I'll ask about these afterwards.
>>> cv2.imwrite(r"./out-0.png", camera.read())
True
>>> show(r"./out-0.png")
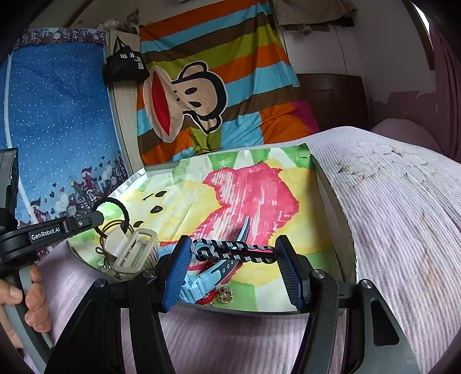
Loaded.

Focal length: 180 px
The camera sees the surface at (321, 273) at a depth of 72 mm.
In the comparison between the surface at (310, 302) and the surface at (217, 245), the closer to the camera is the surface at (310, 302).
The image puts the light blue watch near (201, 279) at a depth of 119 mm.
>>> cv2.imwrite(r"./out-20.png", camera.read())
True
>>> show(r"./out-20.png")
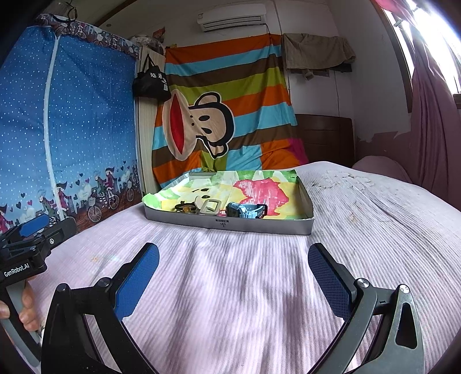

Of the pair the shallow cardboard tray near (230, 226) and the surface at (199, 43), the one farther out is the surface at (199, 43).
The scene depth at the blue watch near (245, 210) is 314 mm.
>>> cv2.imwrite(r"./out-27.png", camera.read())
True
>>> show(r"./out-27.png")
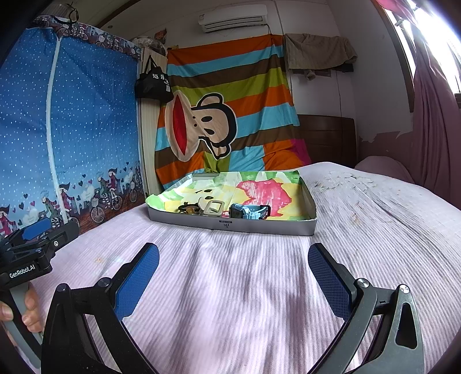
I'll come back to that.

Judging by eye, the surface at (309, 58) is 1266 mm from the camera.
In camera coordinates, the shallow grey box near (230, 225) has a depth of 316 mm.
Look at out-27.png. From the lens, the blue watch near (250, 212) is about 313 mm away.
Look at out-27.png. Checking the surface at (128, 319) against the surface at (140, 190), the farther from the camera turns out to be the surface at (140, 190).
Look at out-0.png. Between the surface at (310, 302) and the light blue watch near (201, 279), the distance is 82 mm.
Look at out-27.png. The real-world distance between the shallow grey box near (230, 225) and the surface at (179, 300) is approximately 167 mm.
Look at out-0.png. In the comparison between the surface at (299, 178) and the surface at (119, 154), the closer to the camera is the surface at (299, 178).
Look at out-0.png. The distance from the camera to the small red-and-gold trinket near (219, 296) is 131 mm.
